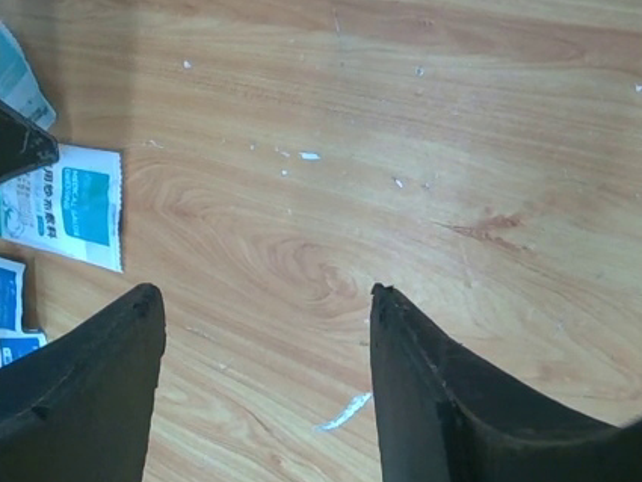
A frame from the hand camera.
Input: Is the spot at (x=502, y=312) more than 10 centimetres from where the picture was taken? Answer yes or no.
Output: Yes.
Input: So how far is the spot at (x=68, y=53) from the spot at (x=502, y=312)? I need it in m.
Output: Around 0.230 metres.
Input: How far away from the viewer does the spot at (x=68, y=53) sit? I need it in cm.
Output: It's about 30.4 centimetres away.
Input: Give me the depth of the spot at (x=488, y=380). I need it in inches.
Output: Roughly 3.6 inches from the viewpoint.
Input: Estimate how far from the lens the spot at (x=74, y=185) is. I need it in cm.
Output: It's about 31.6 centimetres away.
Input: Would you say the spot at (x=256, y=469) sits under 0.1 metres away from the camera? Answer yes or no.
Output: No.
